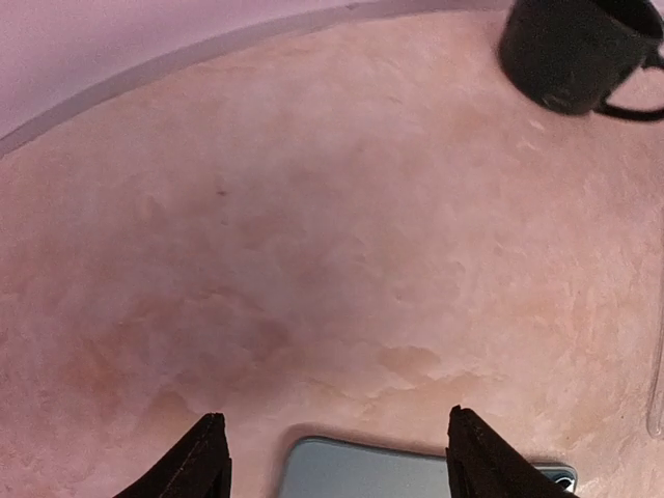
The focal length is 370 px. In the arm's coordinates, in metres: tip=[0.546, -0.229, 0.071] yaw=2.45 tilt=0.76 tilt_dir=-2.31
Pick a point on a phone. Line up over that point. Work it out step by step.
Phone: pixel (326, 467)
Spot straight below the gripper: (331, 407)
Error right in the picture ≈ -0.003 m
Error up in the picture ≈ -0.027 m
Picture right, in the arm's axes = (cos(yaw), sin(yaw)) = (cos(2.45), sin(2.45)) = (-0.770, 0.638)
Picture up, in the arm's axes = (-sin(yaw), cos(yaw)) = (-0.638, -0.770)
Move = error right * picture right + error up * picture up = -0.003 * (-0.770, 0.638) + (-0.027) * (-0.638, -0.770) = (0.020, 0.019) m
New position = tip + move = (0.546, -0.229) + (0.020, 0.019) = (0.566, -0.210) m
Distance to move = sqrt(0.020^2 + 0.019^2) = 0.028 m
Lined up already (within 0.02 m)? 0.028 >= 0.02, so no
